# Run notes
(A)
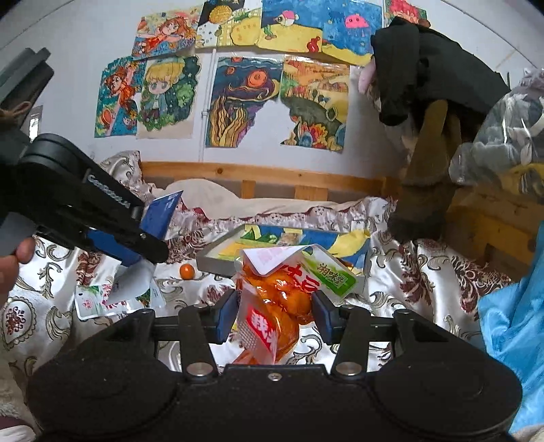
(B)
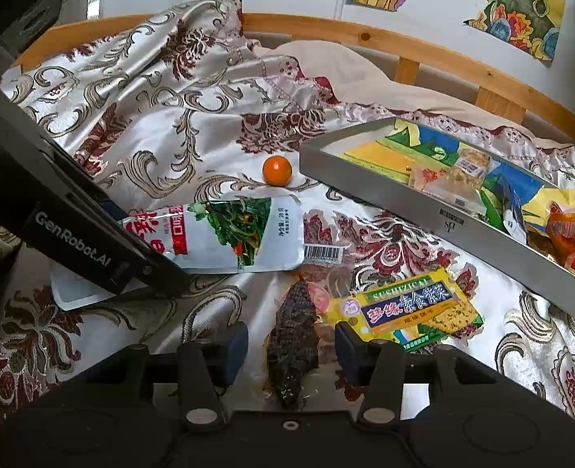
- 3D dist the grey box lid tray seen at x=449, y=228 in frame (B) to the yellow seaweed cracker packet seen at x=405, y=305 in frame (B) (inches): 3.9
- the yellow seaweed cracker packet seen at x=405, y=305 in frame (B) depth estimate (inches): 7.4
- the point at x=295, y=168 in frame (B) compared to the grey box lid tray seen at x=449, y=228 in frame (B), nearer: grey box lid tray seen at x=449, y=228 in frame (B)
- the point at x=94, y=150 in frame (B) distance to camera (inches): 11.4
